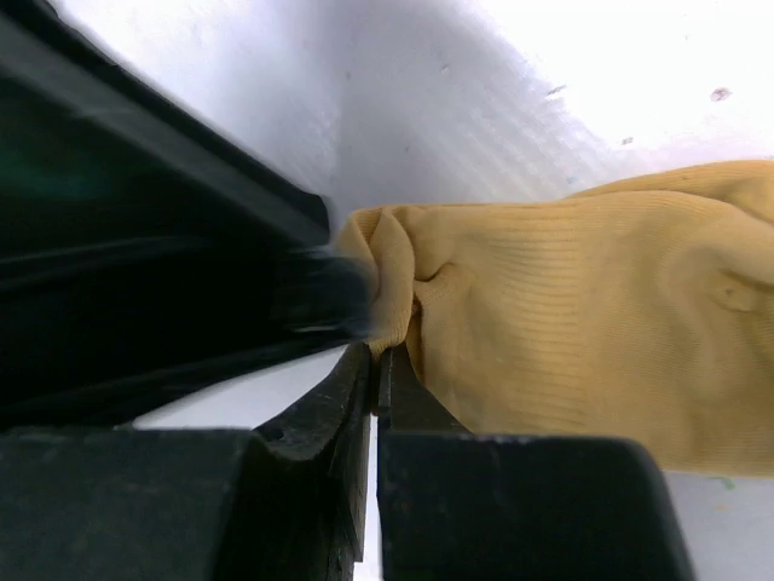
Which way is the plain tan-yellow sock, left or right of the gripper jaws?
Right
